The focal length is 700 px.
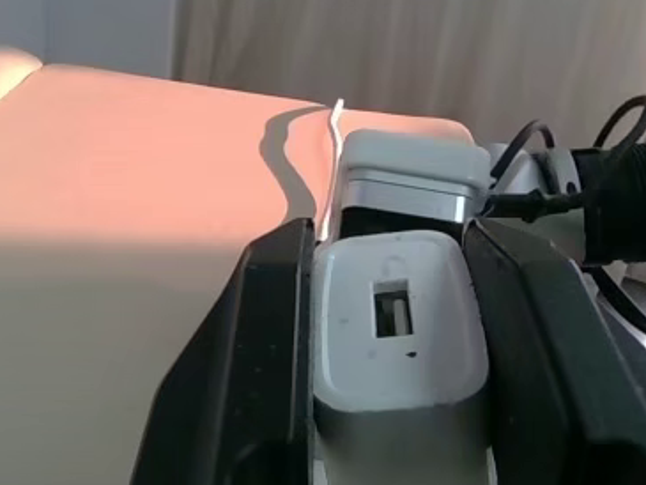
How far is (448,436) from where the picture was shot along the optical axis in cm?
8.0

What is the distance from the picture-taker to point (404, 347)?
3.27 inches

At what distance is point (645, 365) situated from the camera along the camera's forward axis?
67 millimetres

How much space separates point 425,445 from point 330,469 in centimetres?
1.2

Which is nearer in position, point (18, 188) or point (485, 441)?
point (485, 441)

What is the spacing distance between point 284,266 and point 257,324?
0.011 meters

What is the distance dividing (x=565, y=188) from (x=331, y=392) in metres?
0.258

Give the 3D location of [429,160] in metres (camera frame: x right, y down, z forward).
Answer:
(0.029, -0.023, 0.193)

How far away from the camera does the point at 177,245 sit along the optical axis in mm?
433

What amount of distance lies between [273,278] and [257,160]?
0.498 metres

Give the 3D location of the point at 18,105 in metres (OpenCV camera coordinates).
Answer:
(-0.277, -0.125, 0.626)

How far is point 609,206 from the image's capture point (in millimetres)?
302

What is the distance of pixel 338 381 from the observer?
8.0 centimetres

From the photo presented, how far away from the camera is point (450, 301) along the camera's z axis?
88mm

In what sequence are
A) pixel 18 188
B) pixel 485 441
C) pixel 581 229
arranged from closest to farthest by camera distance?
pixel 485 441 → pixel 581 229 → pixel 18 188

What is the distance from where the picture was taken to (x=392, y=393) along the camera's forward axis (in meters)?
0.079

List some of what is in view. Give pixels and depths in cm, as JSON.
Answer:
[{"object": "white charger", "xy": [395, 338], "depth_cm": 8.4}]

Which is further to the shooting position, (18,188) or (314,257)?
(18,188)
